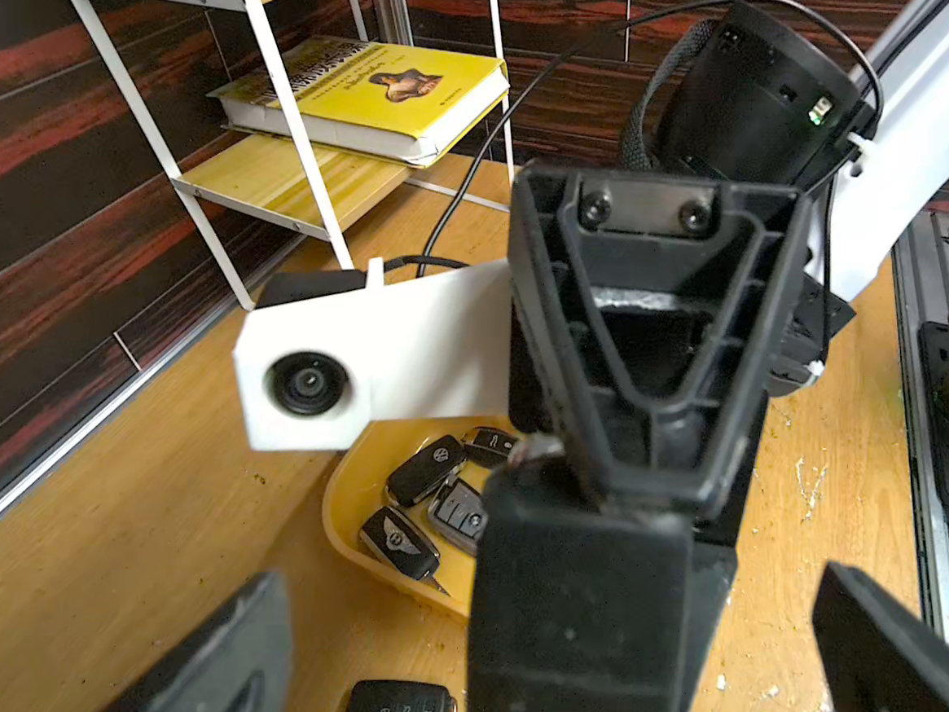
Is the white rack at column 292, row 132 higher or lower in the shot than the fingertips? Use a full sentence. The white rack at column 292, row 132 is higher in the shot.
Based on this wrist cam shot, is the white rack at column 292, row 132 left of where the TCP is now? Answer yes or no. yes
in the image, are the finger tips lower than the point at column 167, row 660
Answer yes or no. No.
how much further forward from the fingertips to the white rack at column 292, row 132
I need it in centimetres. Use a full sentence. In the gripper's forward direction, the gap from the tips to the white rack at column 292, row 132 measures 33.0cm.
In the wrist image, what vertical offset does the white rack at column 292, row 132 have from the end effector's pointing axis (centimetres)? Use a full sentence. In the end effector frame, the vertical misalignment between the approach axis and the white rack at column 292, row 132 is 0.3cm up.
